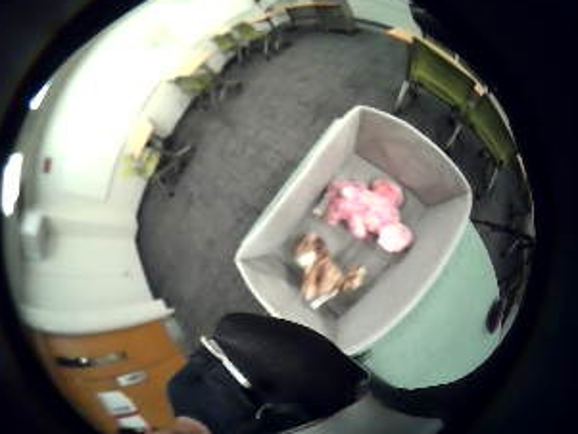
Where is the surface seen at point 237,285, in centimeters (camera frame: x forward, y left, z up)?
(118.0, 42.3, -60.7)

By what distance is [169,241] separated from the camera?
1469mm

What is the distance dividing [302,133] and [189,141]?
155.2 cm

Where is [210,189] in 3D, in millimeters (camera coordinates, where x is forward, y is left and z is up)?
(1364, 795, 289)

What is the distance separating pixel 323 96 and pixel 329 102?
0.328 ft

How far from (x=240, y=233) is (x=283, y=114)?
3.905 feet

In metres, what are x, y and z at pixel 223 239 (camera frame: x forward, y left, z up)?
(1.262, 0.584, -0.210)

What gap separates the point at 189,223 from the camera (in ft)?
4.595

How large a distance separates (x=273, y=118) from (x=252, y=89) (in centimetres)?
66.4

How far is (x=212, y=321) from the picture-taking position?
120.8 centimetres

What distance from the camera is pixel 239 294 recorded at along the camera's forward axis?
1.167m

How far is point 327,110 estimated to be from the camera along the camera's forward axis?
3.756 ft

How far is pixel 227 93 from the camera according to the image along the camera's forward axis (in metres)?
1.510

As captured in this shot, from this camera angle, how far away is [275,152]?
1.222 meters

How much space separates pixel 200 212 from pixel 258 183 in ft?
2.342

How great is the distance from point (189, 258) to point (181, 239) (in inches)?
10.40

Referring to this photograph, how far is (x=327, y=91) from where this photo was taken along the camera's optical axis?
1.164 m

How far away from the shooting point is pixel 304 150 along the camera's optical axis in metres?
1.161
